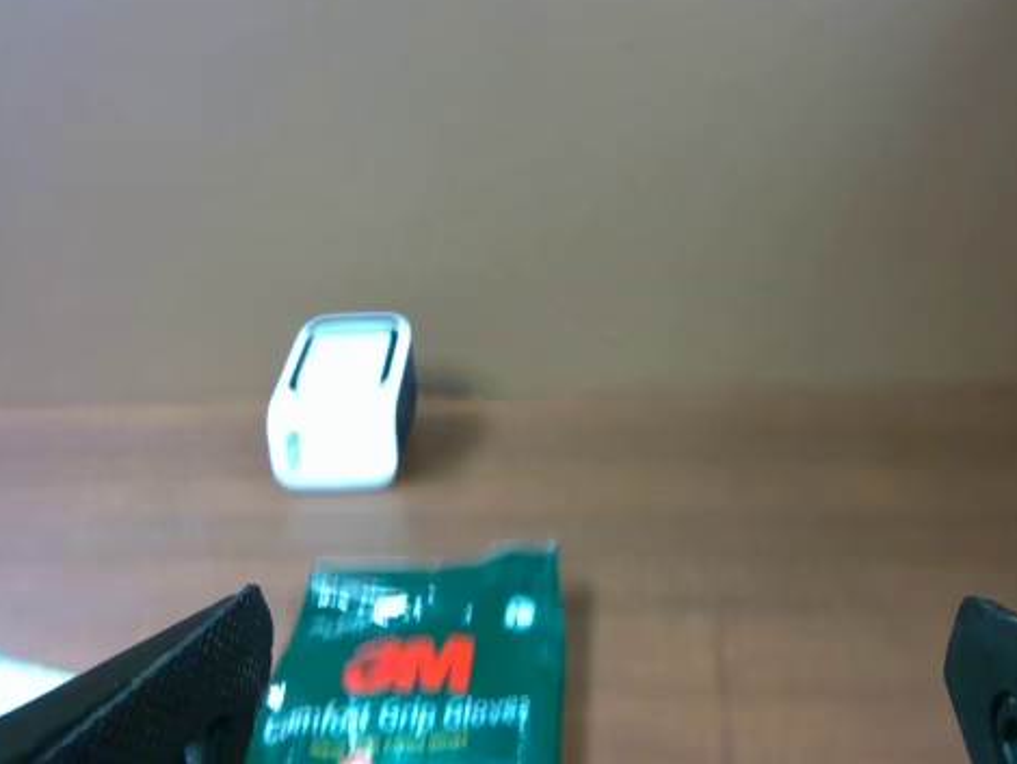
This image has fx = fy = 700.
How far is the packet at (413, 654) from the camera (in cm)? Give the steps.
True size ≈ 13.2 cm
Edge pixels: (284, 654), (563, 654)
Size in the image = 563 − 284 = 279 px
Distance from the camera = focal length × true size / size in the image = 700 × 13.2 / 279 = 33.1 cm
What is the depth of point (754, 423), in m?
0.583
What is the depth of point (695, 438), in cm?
56.0
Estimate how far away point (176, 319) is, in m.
0.609
